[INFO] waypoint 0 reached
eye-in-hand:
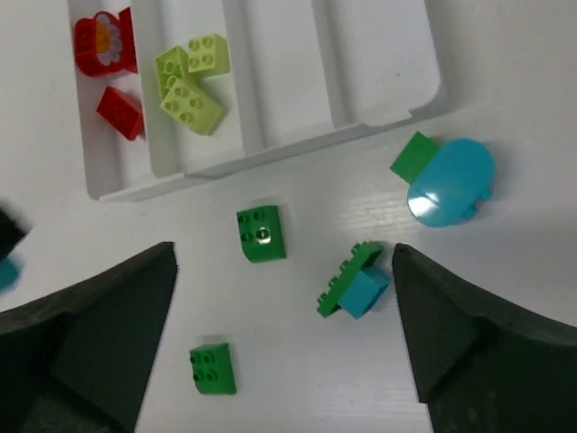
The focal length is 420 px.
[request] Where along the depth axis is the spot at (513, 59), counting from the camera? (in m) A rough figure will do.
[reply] 0.27 m.
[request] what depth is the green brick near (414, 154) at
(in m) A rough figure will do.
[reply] 0.28 m.
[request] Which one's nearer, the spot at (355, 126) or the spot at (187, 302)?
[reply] The spot at (355, 126).
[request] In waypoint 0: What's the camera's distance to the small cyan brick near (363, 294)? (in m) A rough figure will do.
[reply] 0.30 m.
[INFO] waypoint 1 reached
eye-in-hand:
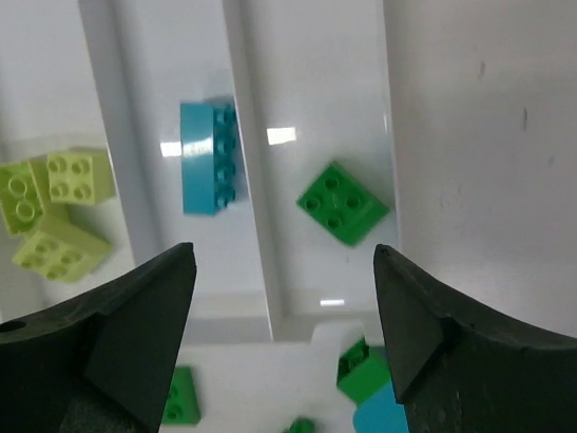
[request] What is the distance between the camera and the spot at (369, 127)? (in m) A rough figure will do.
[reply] 0.24 m.
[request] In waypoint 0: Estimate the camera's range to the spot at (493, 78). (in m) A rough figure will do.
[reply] 0.28 m.
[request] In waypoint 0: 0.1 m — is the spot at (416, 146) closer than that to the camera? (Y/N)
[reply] N.
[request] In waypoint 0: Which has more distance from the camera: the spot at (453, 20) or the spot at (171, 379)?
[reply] The spot at (171, 379).
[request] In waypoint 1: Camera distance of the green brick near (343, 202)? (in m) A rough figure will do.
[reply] 0.24 m.
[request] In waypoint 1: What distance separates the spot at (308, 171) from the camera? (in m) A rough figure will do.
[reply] 0.25 m.
